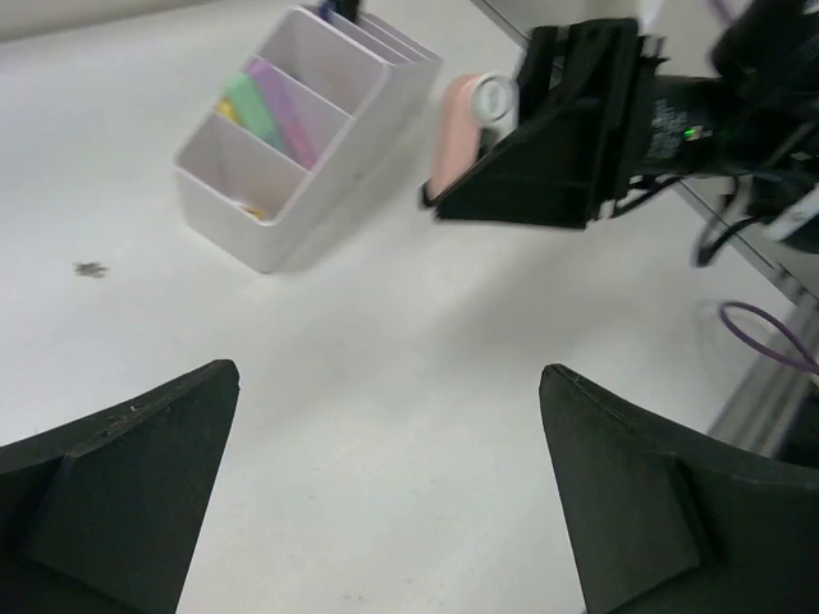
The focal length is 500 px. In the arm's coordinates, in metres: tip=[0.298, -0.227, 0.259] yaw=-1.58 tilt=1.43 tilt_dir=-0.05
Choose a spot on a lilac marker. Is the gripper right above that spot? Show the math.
Lilac marker: pixel (271, 86)
Going straight down, the gripper lands at: (299, 509)
Offset right in the image ≈ -0.066 m
Offset up in the image ≈ 0.281 m
Image right, in the arm's axes = (cos(yaw), sin(yaw)) = (cos(-1.58), sin(-1.58)) = (-0.009, -1.000)
Image up, in the arm's axes = (-sin(yaw), cos(yaw)) = (1.000, -0.009)
Move = offset right * image right + offset up * image up = -0.066 * (-0.009, -1.000) + 0.281 * (1.000, -0.009) = (0.282, 0.063) m
Goal = tip + move = (0.298, -0.227) + (0.282, 0.063) = (0.580, -0.164) m
Distance to move = sqrt(0.282^2 + 0.063^2) = 0.289 m
Lined up (within 0.02 m)? 0.289 >= 0.02, so no
